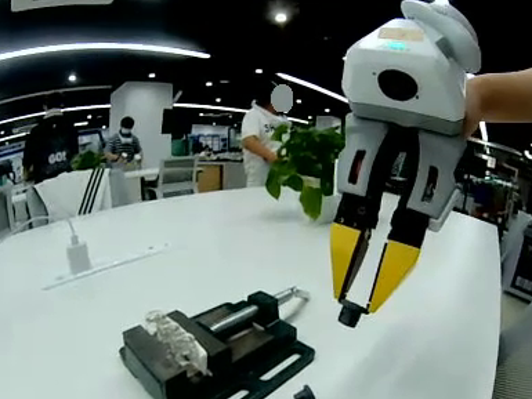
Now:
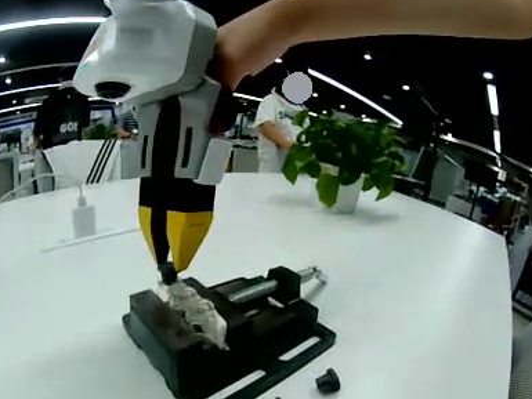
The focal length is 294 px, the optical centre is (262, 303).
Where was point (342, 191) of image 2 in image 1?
[325, 202]
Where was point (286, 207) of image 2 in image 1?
[272, 222]
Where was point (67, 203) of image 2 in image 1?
[61, 238]
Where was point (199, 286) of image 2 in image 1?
[183, 318]
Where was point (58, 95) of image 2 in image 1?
[45, 124]
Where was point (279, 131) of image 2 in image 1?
[265, 145]
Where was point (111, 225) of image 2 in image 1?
[104, 259]
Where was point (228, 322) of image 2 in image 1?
[209, 351]
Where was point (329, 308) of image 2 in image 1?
[310, 325]
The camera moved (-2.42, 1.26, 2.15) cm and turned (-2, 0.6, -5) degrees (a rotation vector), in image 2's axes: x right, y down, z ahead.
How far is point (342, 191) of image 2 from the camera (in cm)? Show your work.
Match in image 1: (325, 202)
Lens distortion: too large to triangulate
Depth by eye: about 72.8 cm
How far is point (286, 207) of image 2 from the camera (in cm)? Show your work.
Match in image 1: (272, 222)
Lens distortion: small
Without the rotation = (272, 222) rotated by (2, -0.6, 5) degrees = (277, 212)
Shift in x = 277 - 286 = -9 px, too small to triangulate
Depth by eye: about 75.5 cm
